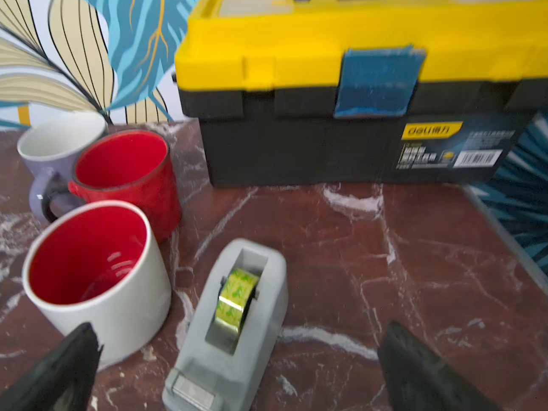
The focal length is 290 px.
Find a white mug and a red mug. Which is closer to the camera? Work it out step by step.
White mug: at (96, 275), depth: about 25.9 cm
Red mug: at (124, 169), depth: about 31.1 cm
Comparison: 25.9 < 31.1
Closer: white mug
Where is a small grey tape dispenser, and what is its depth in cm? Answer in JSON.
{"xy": [214, 377], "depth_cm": 18.4}
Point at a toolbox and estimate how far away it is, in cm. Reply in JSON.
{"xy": [393, 80], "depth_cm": 24.6}
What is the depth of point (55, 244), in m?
0.21
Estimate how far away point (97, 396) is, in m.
0.20
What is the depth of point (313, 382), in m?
0.20
